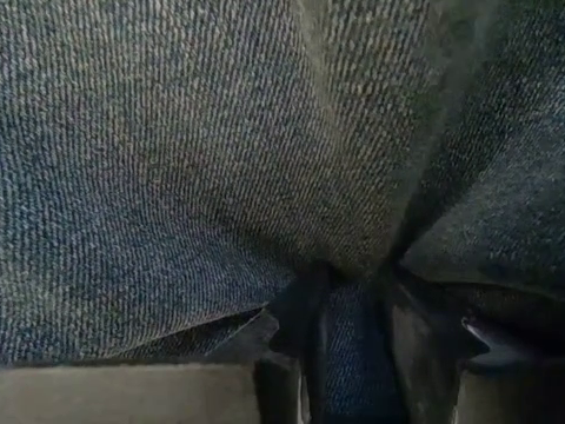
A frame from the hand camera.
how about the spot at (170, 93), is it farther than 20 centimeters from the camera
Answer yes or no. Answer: No.
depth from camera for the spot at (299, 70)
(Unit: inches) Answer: Its depth is about 3 inches.
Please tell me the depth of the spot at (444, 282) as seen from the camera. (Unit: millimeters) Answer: Close to 104 millimeters.
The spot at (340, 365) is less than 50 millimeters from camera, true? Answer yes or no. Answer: No.
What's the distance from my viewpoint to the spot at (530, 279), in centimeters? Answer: Around 10 centimeters.
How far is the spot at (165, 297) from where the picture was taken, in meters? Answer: 0.11 meters from the camera.
